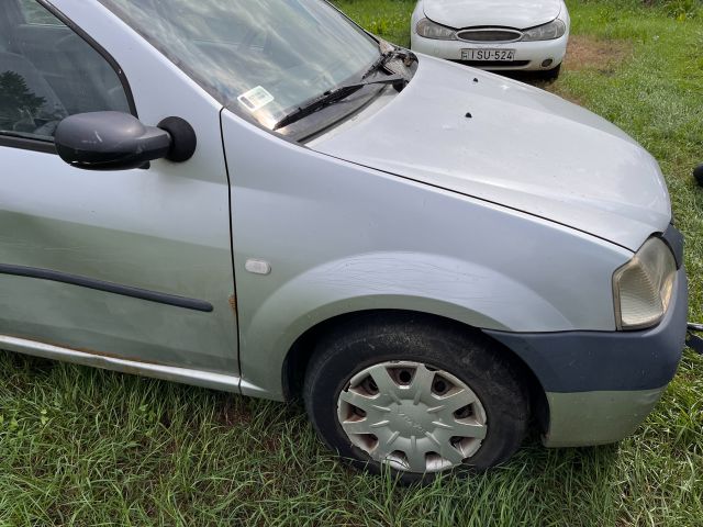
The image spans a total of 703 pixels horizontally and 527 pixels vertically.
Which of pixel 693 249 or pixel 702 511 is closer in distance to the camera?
pixel 702 511

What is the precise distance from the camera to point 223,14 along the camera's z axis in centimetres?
182

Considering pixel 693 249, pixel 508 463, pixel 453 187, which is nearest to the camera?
pixel 453 187

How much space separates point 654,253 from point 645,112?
11.1 ft

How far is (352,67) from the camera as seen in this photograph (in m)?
2.04

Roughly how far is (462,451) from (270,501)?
2.00 feet

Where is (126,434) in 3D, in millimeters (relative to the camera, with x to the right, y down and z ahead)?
(-776, 590, 1997)

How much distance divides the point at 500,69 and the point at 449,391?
3957 mm

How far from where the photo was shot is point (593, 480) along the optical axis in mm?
1799

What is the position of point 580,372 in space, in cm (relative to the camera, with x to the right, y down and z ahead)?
(58, 28, 146)

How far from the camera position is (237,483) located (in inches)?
72.6

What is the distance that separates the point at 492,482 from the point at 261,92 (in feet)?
4.39

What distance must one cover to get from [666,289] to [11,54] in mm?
1993

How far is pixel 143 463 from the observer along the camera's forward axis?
6.25ft

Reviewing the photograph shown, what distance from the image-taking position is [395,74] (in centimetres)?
215

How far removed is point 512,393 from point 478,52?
3817 millimetres

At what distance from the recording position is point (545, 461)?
73.3 inches

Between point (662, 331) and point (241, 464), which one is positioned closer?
point (662, 331)

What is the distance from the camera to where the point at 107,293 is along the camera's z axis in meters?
1.71

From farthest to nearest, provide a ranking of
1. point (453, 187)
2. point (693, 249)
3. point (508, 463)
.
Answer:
point (693, 249) > point (508, 463) > point (453, 187)

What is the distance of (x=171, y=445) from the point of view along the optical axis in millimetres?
1990

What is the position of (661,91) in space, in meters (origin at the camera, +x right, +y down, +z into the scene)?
(2.60, -1.44, 4.84)

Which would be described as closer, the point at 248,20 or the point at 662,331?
the point at 662,331
